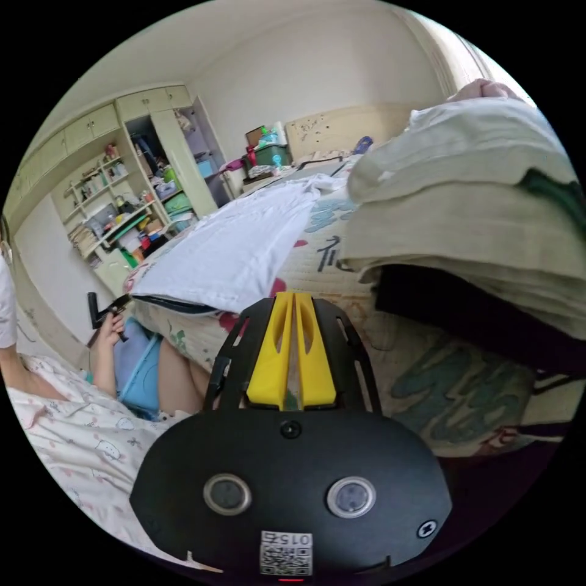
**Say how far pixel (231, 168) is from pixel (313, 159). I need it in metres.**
1.67

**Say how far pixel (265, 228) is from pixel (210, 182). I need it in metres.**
4.26

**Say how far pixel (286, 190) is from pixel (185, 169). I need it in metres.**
3.61

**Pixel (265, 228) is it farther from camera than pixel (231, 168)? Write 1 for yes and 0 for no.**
0

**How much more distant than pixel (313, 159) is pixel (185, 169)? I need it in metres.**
0.48

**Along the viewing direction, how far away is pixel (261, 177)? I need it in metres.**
2.46

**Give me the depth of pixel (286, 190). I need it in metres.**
0.73

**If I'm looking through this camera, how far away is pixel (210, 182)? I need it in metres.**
3.28

